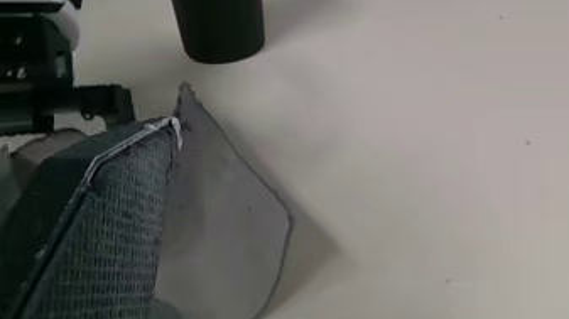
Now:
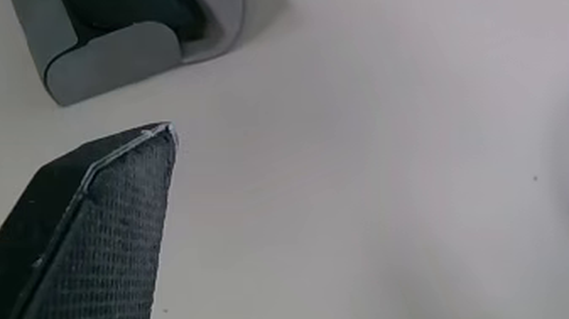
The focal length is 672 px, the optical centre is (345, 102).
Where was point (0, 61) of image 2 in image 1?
out of view
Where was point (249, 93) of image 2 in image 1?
out of view
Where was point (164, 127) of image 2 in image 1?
on the gripper
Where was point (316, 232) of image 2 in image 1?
out of view
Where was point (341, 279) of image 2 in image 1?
out of view
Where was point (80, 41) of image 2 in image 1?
out of view
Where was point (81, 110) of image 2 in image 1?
out of view
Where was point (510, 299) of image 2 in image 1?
out of view
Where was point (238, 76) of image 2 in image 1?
out of view
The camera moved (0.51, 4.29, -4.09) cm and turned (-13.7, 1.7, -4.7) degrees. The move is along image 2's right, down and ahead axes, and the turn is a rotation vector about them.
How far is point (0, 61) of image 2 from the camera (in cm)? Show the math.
Same point in image 1: out of view, so can't triangulate
Depth by eye ~ 32.7 cm
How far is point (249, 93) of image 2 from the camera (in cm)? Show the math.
Same point in image 1: out of view, so can't triangulate
Depth by eye ~ 31.0 cm
